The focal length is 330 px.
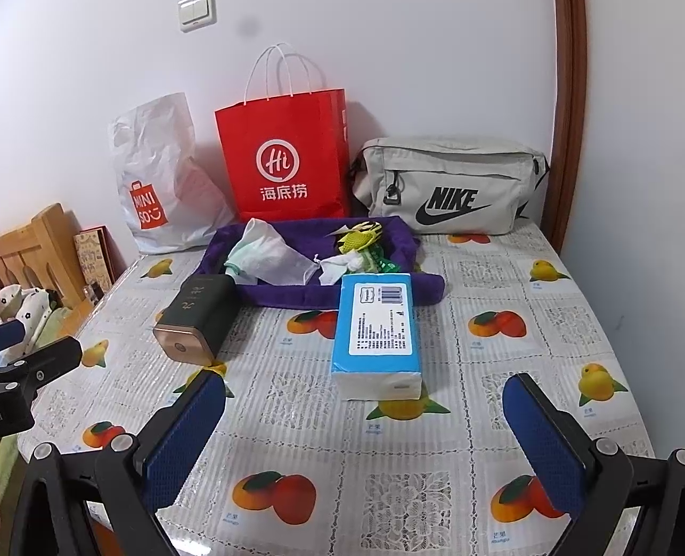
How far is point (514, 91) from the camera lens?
553 mm

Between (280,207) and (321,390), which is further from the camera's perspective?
(280,207)

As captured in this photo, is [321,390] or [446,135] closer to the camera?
[321,390]

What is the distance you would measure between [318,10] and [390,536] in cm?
81.7

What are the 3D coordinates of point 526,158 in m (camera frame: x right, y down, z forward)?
(0.352, -0.233, 0.534)

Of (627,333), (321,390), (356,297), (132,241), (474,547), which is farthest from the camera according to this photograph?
(132,241)

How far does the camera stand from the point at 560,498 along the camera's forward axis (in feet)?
0.186

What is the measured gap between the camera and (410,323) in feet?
1.149

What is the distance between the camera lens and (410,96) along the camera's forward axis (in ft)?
1.949

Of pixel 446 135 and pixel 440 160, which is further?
pixel 446 135

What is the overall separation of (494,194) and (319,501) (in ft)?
1.828

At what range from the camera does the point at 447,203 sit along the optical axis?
0.562 metres

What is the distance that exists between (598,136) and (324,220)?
0.595 m

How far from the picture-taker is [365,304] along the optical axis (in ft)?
1.238

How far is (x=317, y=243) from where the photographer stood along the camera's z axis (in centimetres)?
61.0

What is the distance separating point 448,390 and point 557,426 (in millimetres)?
287

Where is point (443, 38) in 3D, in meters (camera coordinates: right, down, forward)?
(0.195, -0.489, 0.511)

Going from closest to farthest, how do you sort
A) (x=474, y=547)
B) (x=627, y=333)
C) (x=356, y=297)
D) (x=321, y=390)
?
(x=474, y=547) < (x=321, y=390) < (x=356, y=297) < (x=627, y=333)

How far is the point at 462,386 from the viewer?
1.107 feet

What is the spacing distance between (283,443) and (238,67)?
0.700m

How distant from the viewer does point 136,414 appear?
1.096 feet

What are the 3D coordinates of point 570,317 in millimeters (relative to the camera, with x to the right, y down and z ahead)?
(329, 57, 391)

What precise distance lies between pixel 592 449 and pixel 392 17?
0.717 metres
